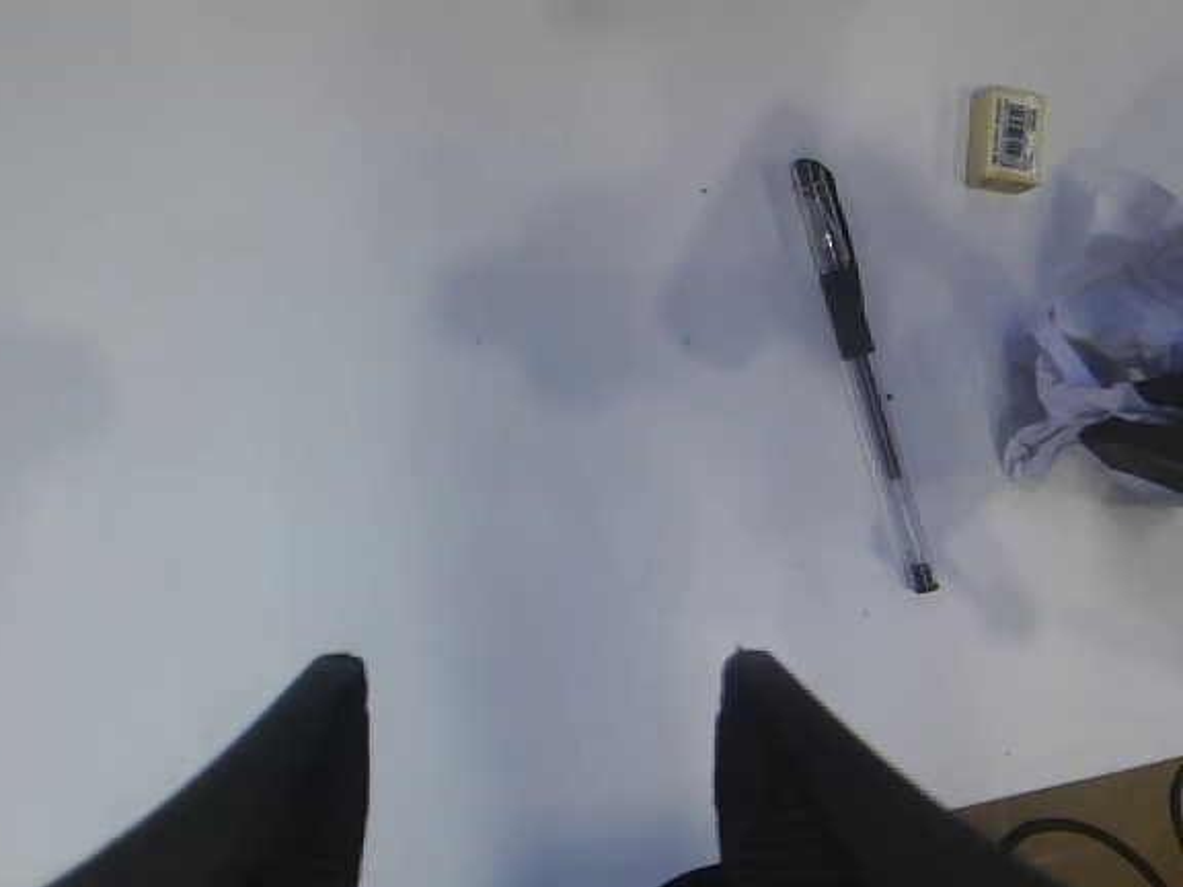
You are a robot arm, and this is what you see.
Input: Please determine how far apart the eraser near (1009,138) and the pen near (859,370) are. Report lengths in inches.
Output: roughly 3.7 in
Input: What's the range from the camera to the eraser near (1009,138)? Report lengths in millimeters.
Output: Roughly 349 mm from the viewpoint.
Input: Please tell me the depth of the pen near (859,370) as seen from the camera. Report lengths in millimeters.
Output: Maybe 345 mm.
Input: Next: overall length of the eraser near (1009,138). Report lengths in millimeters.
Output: I'd guess 35 mm.
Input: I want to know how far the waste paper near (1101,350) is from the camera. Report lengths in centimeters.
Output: 33.8 cm, roughly.
